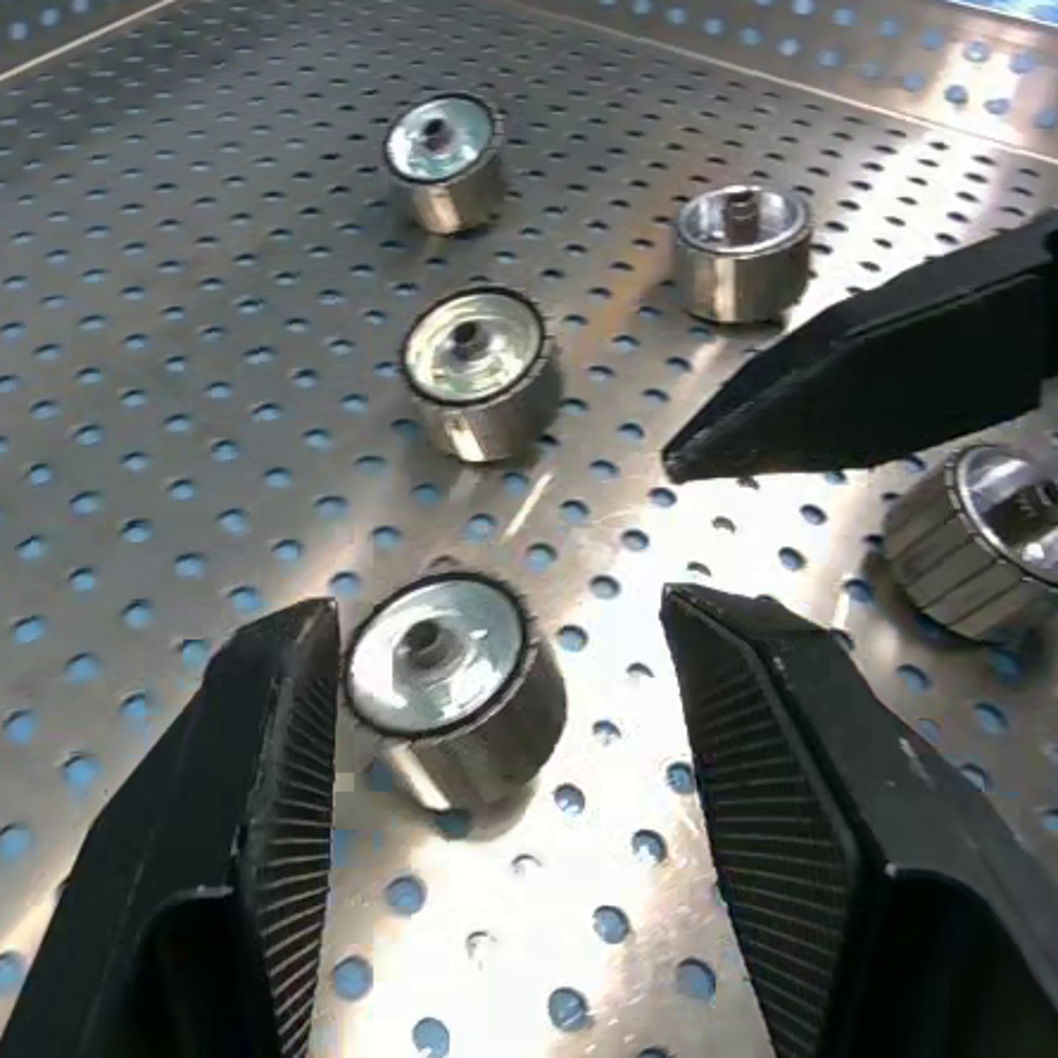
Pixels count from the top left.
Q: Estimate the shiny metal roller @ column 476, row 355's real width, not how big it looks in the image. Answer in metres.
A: 0.03
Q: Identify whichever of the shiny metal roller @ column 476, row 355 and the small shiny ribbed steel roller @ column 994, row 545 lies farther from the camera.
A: shiny metal roller
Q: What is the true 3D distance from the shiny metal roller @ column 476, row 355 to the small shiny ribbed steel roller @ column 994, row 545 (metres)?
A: 0.11
